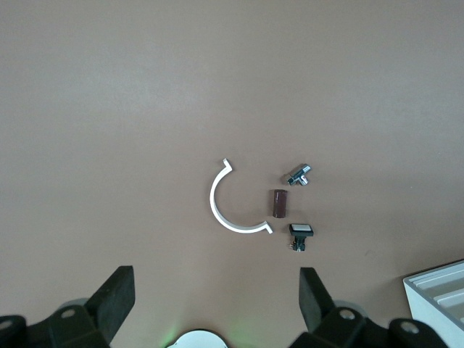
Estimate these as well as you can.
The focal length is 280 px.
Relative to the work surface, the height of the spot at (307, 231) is 3.2 centimeters.
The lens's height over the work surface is 63.3 centimeters.
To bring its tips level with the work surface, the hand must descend 48.2 centimeters.
